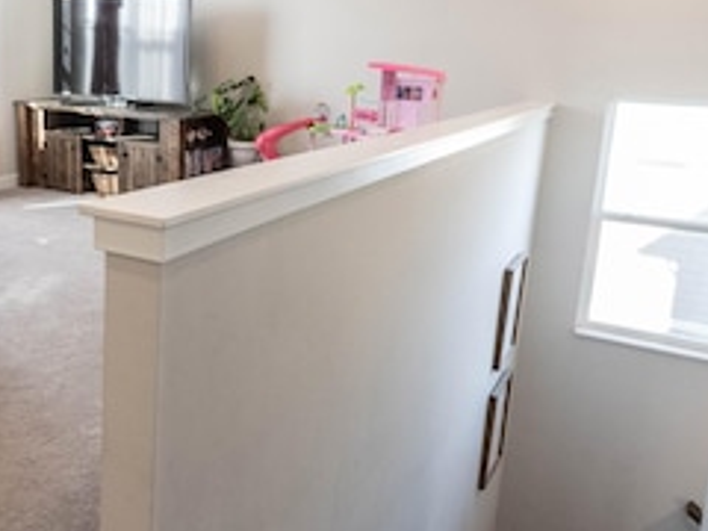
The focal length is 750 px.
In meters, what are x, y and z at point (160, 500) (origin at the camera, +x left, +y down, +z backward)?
(0.37, 0.44, -1.39)

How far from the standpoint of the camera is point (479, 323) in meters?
3.76

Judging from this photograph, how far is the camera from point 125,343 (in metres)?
1.29

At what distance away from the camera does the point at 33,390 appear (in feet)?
8.65

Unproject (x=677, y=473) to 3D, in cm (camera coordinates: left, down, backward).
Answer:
(-178, 118, -490)

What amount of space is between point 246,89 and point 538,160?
7.24 ft

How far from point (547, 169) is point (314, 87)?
1699mm

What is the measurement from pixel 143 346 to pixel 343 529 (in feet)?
4.30

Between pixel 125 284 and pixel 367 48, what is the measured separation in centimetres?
423

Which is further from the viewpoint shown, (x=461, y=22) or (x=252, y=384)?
(x=461, y=22)

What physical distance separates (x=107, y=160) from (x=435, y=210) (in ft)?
12.4

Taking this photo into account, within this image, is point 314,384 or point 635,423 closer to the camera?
point 314,384

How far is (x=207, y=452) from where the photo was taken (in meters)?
1.51

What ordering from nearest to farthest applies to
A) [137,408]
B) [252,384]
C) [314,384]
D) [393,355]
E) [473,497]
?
[137,408] < [252,384] < [314,384] < [393,355] < [473,497]

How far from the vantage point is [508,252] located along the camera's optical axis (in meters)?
4.16

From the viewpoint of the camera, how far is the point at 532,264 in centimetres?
496

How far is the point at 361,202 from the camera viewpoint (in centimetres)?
199

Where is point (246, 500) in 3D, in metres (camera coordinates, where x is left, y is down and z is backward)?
(0.26, 0.52, -1.71)

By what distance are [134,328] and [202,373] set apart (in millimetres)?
197

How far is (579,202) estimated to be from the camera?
4792 mm

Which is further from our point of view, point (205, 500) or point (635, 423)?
point (635, 423)

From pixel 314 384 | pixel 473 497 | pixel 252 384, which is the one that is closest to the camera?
pixel 252 384

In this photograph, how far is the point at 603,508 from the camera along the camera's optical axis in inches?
200
